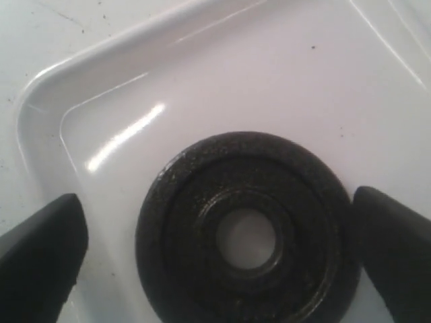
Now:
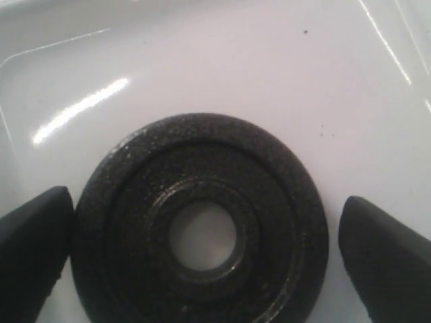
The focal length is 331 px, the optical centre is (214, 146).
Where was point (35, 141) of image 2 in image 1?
[94, 167]
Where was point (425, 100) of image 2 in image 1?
out of view
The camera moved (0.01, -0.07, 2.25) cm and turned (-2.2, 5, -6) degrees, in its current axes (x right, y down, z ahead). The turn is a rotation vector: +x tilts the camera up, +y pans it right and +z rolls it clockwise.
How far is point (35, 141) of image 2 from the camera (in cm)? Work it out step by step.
Match in image 1: (94, 167)
Lens distortion: small
With the camera's turn undone = (94, 167) rotated by (2.2, -5, 6) degrees = (59, 140)
Parallax in x = 59 - 35 = 24 px
Pixels from centre = 59 - 214 = -155 px
Depth = (focal length * move right - pixels from centre * move ahead) / parallax = (331 * 0.01 - (-155) * 2.25) / 24 = (3.31 - (-348.75)) / 24 = 352.06 / 24 = 14.7 cm
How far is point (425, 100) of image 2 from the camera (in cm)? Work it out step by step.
Match in image 1: out of view, so can't triangulate
Estimated depth ~ 16.3 cm
